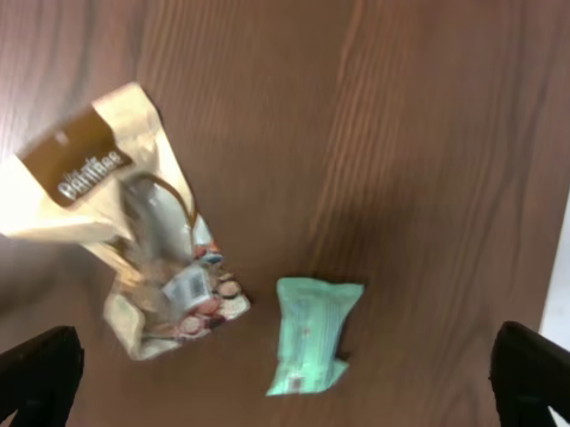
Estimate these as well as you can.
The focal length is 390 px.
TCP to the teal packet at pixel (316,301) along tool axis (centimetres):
22.4
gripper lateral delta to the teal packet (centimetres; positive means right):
+5.1
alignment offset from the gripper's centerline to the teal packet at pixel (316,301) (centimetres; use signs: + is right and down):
+5.1, +16.6
